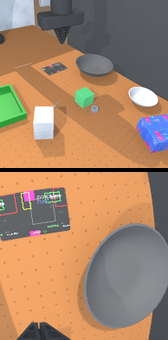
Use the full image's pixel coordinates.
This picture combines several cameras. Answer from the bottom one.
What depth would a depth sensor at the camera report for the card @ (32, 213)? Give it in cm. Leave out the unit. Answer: 21.2
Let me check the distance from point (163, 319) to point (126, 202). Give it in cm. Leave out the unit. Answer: 61.0
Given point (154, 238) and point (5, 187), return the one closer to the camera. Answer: point (5, 187)
